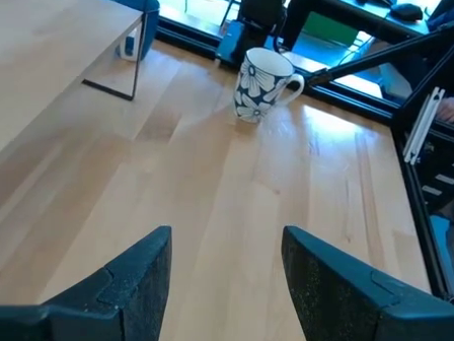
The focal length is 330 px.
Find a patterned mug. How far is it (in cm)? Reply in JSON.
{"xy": [268, 75], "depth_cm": 52.9}
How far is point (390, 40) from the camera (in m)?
1.037
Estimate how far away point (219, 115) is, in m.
0.599
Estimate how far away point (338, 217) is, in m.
0.508
